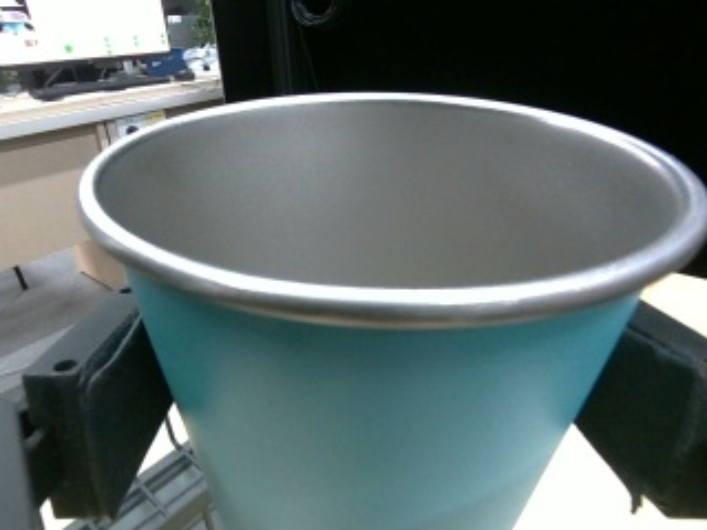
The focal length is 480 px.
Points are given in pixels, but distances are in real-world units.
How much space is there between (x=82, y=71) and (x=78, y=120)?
45.1cm

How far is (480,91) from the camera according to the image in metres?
1.099

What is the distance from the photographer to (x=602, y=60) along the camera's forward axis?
922 millimetres

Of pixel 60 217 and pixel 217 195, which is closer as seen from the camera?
pixel 217 195

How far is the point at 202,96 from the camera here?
5.290 feet

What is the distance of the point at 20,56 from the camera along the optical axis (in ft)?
4.816

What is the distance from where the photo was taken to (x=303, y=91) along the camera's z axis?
1.423 meters

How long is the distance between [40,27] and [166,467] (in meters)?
1.753

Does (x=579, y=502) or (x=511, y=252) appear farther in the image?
(x=579, y=502)

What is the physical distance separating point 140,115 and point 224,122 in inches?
62.91

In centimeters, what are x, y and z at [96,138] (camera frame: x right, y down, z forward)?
(-78.4, -38.7, 140.6)

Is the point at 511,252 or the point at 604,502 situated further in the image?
the point at 604,502

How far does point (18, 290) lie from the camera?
1.944 m

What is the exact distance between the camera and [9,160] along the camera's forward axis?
1255mm

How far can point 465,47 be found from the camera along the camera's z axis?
1077mm

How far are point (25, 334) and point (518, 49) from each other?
179.4 cm

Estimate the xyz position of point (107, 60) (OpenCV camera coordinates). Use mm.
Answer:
(-879, -730, 1648)
